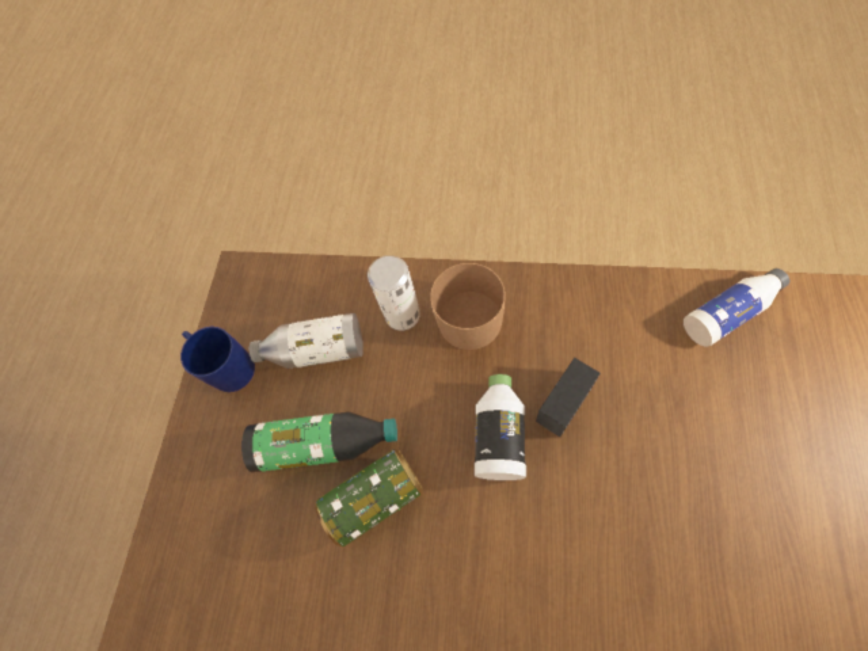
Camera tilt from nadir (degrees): 25
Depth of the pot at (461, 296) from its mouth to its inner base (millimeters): 78
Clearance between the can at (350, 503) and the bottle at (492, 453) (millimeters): 68
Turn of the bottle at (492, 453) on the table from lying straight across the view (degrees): 87
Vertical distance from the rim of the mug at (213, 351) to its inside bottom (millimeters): 77
